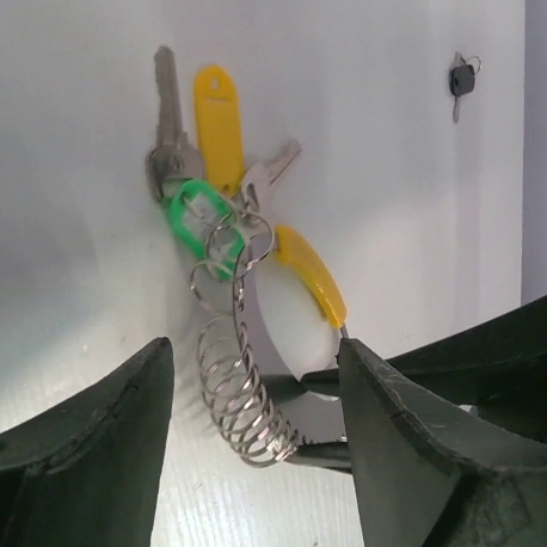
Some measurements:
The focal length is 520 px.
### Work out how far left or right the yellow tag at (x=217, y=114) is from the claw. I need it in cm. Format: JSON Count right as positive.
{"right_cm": -1.4}

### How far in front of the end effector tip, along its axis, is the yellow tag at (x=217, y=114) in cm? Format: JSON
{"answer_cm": 9.3}

